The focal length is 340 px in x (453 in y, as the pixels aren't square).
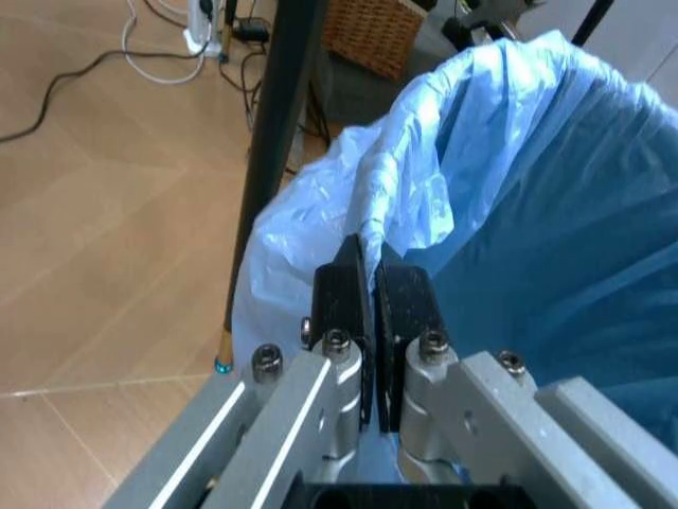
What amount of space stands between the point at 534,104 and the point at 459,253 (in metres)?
0.08

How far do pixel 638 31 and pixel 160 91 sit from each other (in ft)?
6.29

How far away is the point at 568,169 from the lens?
0.18m

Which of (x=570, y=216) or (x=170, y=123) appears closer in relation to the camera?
(x=570, y=216)

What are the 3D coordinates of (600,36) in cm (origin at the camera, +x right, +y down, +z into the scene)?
(124.9, -77.5, 161.9)

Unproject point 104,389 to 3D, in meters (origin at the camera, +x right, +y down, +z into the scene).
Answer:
(-0.383, 0.167, 0.557)

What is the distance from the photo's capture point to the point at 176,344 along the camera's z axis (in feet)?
2.05

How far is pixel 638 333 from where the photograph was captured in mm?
187

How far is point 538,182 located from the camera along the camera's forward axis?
0.613 feet

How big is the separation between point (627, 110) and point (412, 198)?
0.345 ft

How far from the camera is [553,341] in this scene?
0.22 metres

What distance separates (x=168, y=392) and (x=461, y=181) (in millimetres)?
576

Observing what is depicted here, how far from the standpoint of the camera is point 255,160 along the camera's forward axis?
38.6 cm

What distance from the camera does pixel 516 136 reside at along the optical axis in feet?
0.54

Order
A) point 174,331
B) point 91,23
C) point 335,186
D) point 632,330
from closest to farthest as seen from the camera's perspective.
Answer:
point 335,186 → point 632,330 → point 174,331 → point 91,23

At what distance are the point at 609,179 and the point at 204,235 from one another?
71.6cm

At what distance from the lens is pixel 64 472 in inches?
19.47

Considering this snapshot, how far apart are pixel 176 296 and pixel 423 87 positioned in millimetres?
635

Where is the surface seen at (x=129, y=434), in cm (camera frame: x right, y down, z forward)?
(-33.0, 21.4, 53.9)

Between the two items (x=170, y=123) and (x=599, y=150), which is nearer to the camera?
(x=599, y=150)

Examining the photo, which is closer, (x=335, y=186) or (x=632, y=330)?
(x=335, y=186)

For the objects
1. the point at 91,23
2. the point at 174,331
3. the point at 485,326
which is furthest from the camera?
the point at 91,23

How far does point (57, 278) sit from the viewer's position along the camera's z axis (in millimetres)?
615
